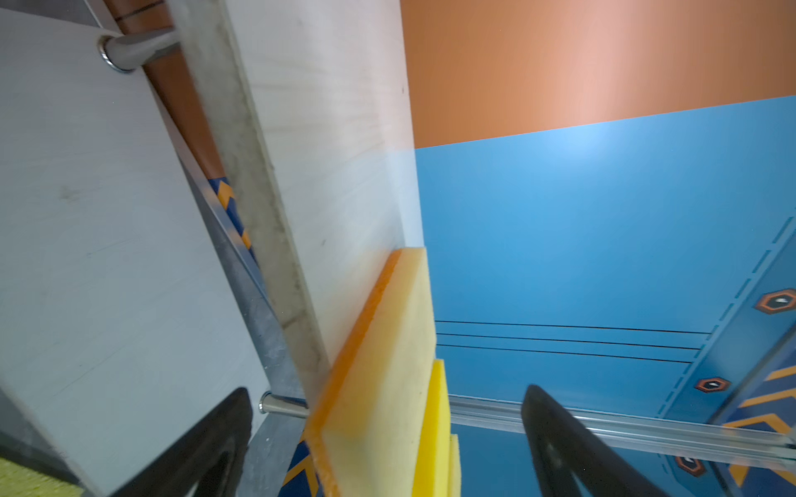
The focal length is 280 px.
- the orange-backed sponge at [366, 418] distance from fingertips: 11 mm
